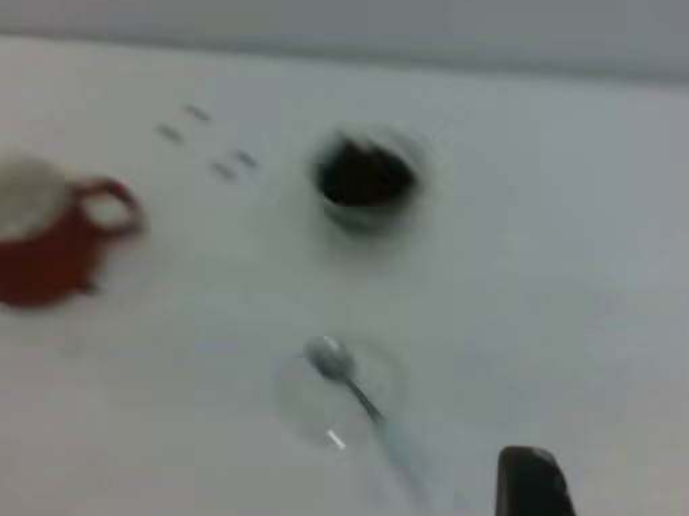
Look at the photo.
The scene depth at the spoon at pixel (347, 381) is 0.57 meters.
Measured in 3D, the distance from the spoon at pixel (347, 381) to pixel (607, 385) is 0.18 meters.
Pixel (53, 115) lies at roughly 0.73 meters from the camera.
Along the camera's viewing axis, pixel (487, 6) is 0.71 meters out.
